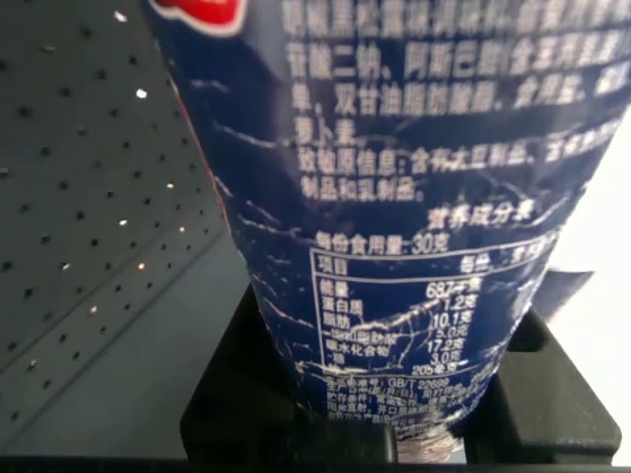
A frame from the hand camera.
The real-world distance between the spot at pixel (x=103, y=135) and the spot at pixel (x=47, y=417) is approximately 203 mm.
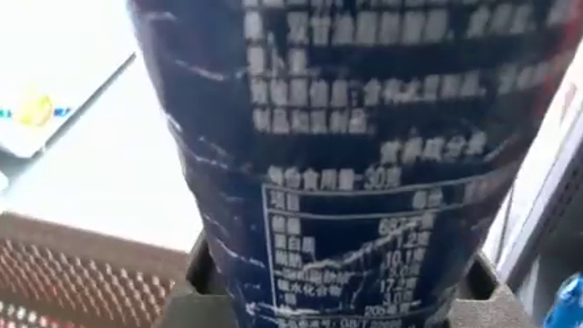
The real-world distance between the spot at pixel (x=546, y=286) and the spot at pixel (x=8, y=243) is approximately 570 mm.
